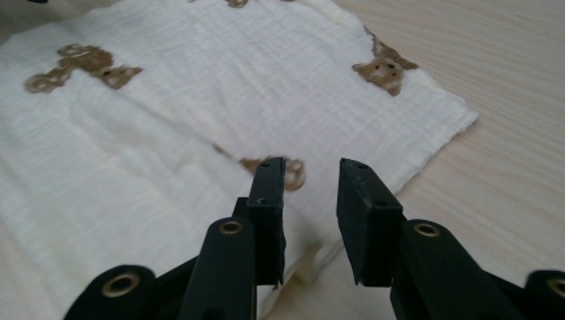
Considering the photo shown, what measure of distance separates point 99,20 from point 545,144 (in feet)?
1.144

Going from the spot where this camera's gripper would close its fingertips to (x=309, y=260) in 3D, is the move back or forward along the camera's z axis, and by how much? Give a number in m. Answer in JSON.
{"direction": "forward", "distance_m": 0.029}

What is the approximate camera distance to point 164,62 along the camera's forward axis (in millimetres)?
220

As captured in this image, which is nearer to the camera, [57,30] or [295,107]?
[295,107]

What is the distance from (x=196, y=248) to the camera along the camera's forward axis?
144mm

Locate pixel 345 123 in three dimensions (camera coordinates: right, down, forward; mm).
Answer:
(41, -23, 186)

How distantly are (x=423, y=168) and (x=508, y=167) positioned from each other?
0.050 meters

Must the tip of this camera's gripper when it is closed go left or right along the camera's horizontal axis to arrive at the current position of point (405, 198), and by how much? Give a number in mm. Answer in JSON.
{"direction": "right", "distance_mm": 59}

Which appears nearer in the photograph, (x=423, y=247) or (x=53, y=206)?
(x=423, y=247)

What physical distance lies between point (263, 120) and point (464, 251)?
0.471 ft

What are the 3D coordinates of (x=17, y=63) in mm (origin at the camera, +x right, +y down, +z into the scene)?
(-204, -75, 223)

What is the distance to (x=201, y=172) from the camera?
0.168 m

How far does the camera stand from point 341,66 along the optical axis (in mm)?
215

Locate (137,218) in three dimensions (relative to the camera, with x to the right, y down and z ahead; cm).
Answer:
(-7.7, 3.1, 15.3)

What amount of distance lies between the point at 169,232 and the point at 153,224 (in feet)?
0.034

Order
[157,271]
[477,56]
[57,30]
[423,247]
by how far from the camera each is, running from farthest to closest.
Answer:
[57,30]
[477,56]
[157,271]
[423,247]

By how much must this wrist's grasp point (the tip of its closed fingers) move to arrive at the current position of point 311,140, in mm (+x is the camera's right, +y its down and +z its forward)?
(9, -18, 67)

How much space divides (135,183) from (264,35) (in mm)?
152

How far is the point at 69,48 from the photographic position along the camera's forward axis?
9.11 inches

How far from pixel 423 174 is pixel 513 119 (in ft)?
0.264

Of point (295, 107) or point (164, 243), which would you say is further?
point (295, 107)

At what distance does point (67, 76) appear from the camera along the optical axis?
0.213 meters

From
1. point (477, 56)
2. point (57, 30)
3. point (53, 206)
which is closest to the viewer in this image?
point (53, 206)

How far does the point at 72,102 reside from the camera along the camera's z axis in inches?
7.86

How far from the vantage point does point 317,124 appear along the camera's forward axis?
0.186 meters

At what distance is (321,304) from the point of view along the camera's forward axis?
130mm

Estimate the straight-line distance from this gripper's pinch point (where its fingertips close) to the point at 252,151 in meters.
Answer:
0.069
